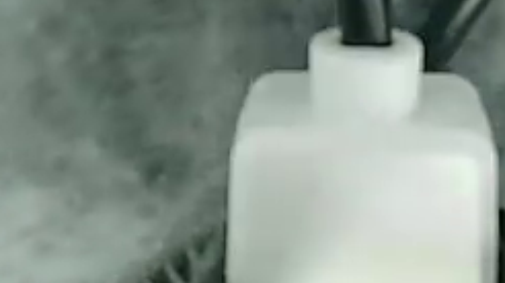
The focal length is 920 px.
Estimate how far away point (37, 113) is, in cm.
11.6
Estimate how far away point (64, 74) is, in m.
0.114
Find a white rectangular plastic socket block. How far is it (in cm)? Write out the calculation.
Position in the image: (364, 169)
Edge pixels: (226, 259), (495, 259)
Apparent size = 495 - 226 = 269 px
Real size ≈ 3.1 cm
Depth = focal length * real size / apparent size = 920 * 3.1 / 269 = 10.6 cm
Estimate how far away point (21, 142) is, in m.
0.118
